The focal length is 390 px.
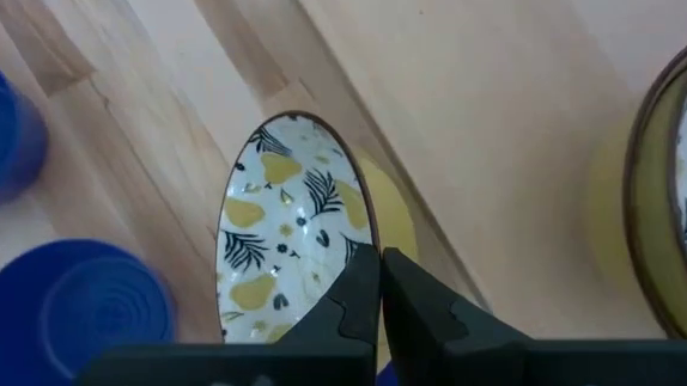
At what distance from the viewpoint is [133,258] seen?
267 millimetres

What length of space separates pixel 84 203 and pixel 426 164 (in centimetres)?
25.8

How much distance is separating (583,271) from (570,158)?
46mm

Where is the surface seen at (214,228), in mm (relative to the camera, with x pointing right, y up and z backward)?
(-96, -27, -289)

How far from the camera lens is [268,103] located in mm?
302

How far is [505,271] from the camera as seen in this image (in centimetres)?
15.2

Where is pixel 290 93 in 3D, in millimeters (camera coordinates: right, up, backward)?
(-42, 78, -304)

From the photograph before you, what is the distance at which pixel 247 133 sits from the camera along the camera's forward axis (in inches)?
11.72

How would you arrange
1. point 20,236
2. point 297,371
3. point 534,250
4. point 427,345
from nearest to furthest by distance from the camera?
point 297,371 < point 427,345 < point 534,250 < point 20,236

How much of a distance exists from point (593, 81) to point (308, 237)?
0.14m

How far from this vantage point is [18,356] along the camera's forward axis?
249 mm

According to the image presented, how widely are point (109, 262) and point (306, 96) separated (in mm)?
191

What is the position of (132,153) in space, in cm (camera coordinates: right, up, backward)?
(-15.8, 3.0, -28.8)

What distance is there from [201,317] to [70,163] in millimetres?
150

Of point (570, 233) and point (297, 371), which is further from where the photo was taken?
point (570, 233)

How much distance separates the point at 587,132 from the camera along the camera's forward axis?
160 mm

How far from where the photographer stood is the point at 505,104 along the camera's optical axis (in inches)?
6.23

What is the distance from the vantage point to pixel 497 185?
15.5cm

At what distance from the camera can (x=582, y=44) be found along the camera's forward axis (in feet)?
0.54

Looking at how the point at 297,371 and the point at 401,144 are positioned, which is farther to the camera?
the point at 401,144

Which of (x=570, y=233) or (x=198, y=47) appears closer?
(x=570, y=233)

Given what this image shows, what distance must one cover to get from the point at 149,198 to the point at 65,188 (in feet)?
0.20

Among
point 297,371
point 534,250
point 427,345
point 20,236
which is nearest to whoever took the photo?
point 297,371
